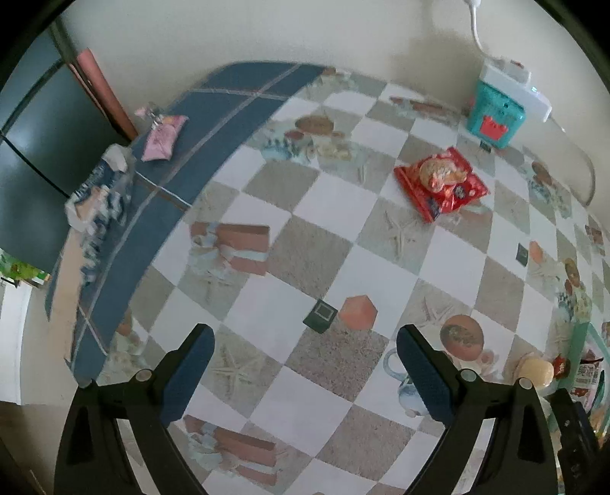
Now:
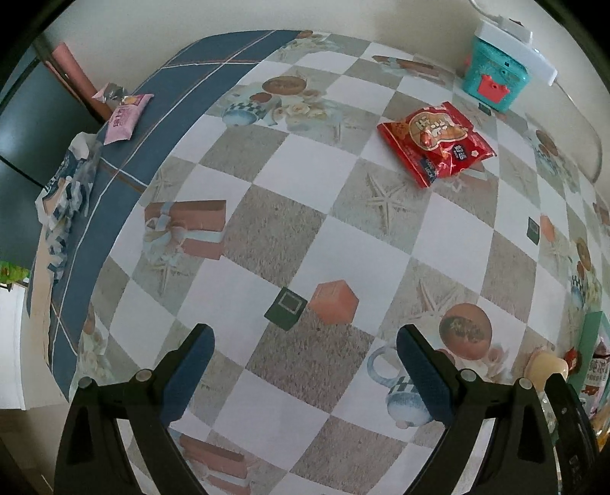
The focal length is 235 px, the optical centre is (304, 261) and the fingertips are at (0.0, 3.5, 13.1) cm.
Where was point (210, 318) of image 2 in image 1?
[254, 323]
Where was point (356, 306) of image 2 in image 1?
[375, 315]
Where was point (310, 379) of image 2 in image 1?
[338, 374]
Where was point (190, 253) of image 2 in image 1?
[237, 269]
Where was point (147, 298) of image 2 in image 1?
[194, 305]
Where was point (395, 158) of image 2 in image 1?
[407, 197]
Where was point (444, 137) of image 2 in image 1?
[447, 180]
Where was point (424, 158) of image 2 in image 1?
[430, 197]
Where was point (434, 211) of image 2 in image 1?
[437, 241]
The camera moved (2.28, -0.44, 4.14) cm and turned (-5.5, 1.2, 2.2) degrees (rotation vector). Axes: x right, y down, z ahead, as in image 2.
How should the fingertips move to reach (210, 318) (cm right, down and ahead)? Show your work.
In image 1: (254, 323)
Lens distortion: too large to triangulate
Depth by eye: about 15.5 cm
Right of the camera: about -6.7 cm
Down from the camera: about 4.0 cm
From the fingertips = (right, down, depth) - fingertips = (-6.7, 4.0, 15.5) - (0.0, 3.5, 13.1) = (-6.7, 0.5, 2.4) cm
If I closed now, would that point be between the fingertips? no
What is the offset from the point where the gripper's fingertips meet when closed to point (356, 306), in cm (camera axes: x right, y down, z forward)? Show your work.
In image 1: (375, 315)
Lens distortion: too large to triangulate
Depth by eye: about 14.9 cm
Right of the camera = (x - centre x) * depth / focal length = (356 - 304) * 14.9 / 235 = 3.3 cm
Down from the camera = (y - centre y) * depth / focal length = (306 - 261) * 14.9 / 235 = 2.9 cm
From the fingertips = (right, down, depth) - fingertips = (3.3, 2.9, 14.9) - (0.0, 3.5, 13.1) = (3.3, -0.6, 1.8) cm
If I closed now, would that point be between the fingertips? no
